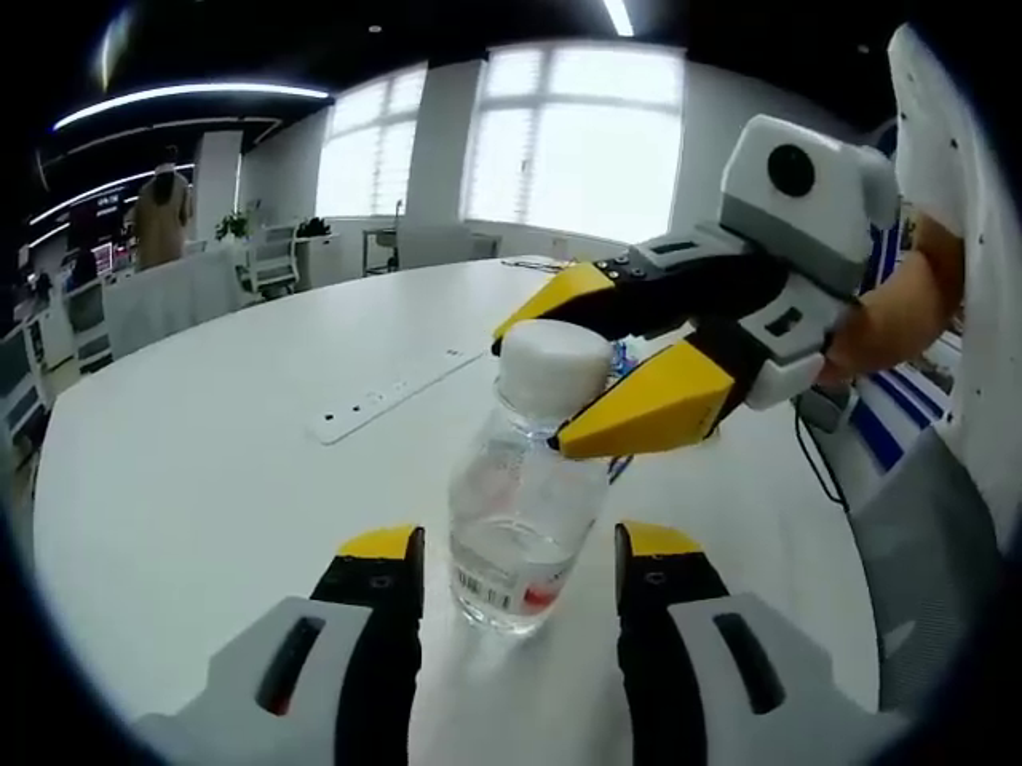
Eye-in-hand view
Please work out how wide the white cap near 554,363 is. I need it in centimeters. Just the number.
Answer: 2.9
